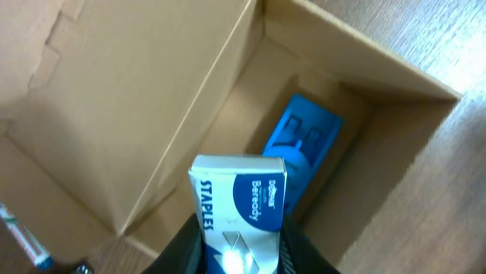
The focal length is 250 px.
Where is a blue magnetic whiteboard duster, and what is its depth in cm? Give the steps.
Pixel: (304, 134)
Opposite edges: (269, 140), (317, 167)
Apparent span = sqrt((317 - 269)^2 + (167 - 140)^2) = 55 px
True span ≈ 5.1 cm
Depth = focal length * true span / apparent span = 250 * 5.1 / 55 = 23.2 cm
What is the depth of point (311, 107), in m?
0.228
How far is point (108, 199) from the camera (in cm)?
16.9
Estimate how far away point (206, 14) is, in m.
0.148
